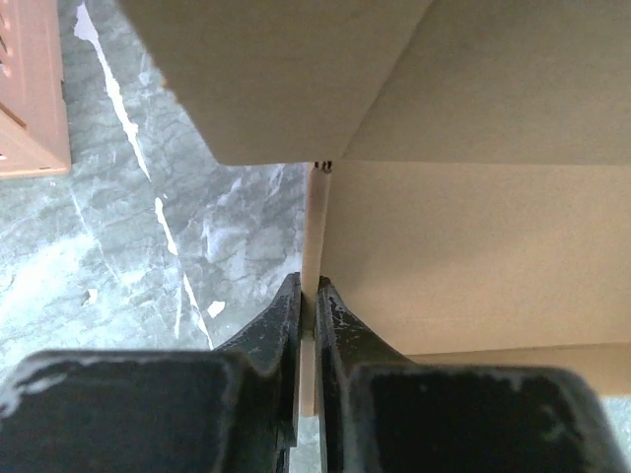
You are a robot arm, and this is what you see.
* **the crate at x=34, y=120 along-axis distance ahead of gripper (cm):** 5.1
* **required lateral move for the crate:** left
